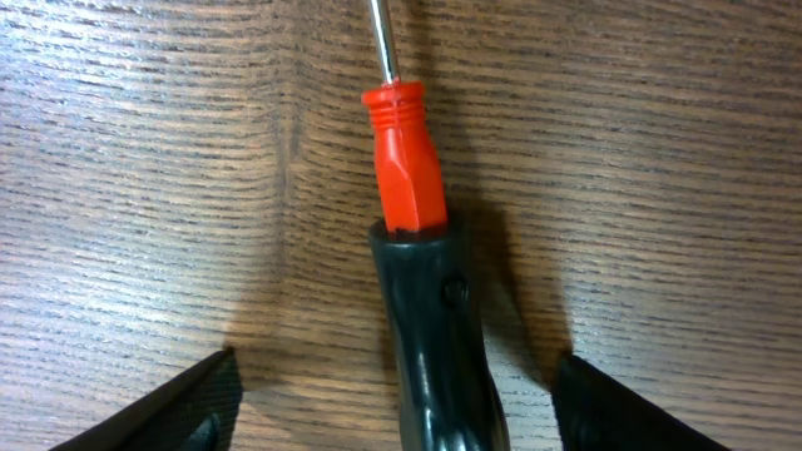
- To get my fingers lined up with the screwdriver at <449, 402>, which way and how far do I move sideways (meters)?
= right: 0.010
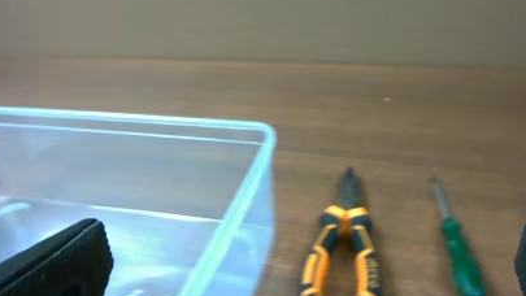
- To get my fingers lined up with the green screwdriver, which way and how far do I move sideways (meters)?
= right: 0.101
